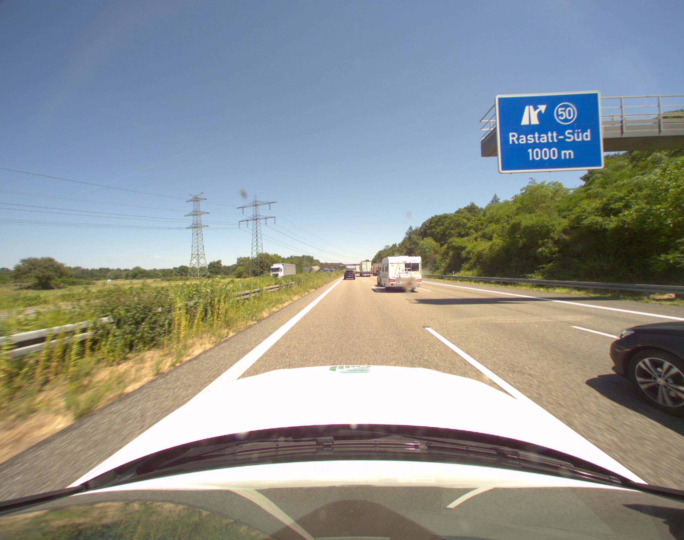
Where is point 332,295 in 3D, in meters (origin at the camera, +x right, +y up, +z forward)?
(-0.87, -1.68, 16.19)

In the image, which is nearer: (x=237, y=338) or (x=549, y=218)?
(x=237, y=338)

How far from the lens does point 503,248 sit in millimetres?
28365

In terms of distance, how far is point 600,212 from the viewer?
1759cm

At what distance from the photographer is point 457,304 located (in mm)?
10899

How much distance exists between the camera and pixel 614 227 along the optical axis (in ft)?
51.0

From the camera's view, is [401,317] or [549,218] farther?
[549,218]

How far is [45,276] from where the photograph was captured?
250ft

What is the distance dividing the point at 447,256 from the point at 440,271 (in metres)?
3.66

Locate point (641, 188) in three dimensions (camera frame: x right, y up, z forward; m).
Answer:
(19.00, 5.07, 16.51)

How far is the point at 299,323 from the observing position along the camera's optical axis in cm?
756

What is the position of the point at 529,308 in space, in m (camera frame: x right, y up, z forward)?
(6.97, -1.49, 9.77)

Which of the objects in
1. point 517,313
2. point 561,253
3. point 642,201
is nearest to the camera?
point 517,313

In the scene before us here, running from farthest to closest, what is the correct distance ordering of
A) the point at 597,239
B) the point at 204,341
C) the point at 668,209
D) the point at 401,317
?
the point at 597,239 > the point at 668,209 > the point at 401,317 > the point at 204,341

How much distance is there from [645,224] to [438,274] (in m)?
31.6

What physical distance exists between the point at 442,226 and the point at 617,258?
61.6m

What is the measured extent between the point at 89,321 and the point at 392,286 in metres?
14.2

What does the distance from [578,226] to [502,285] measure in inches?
287

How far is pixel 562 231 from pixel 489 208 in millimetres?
32659

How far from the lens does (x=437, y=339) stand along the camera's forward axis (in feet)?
18.4

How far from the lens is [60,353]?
4.12 metres

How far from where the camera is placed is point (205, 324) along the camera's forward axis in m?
6.50

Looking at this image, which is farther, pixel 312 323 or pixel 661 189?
pixel 661 189
